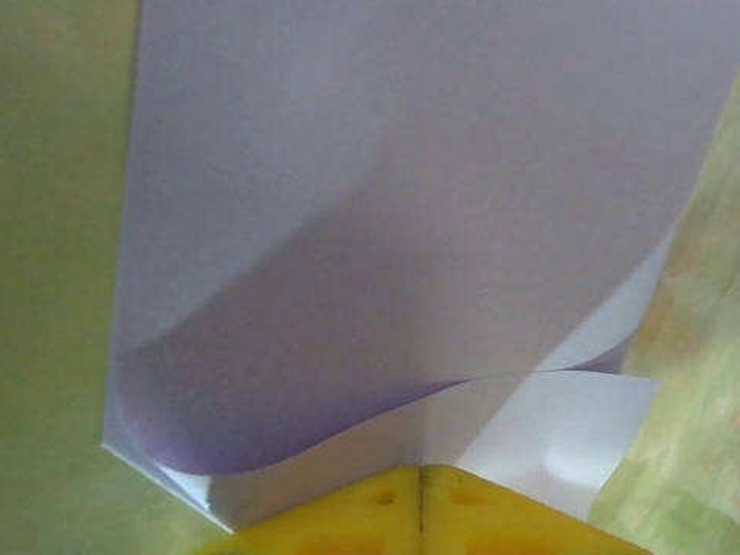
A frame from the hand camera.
- Tell me how far into the scene the point at (542, 442) sits, measured from the camera. No need to be exact.
- 117 millimetres
- Depth of the point at (678, 399) from the viewer? No need to be exact.
- 161 millimetres
- the point at (532, 228) or the point at (720, 379) nearer to camera
- the point at (532, 228)
- How far is it from the point at (453, 323) over to the point at (678, 399)? No need to be exact.
- 106 millimetres
- How far is the point at (577, 296) from where the picture was taken? No need to be exact.
- 107 millimetres
- Okay, the point at (134, 453) versus the point at (453, 323): which one's closer to the camera?
- the point at (134, 453)
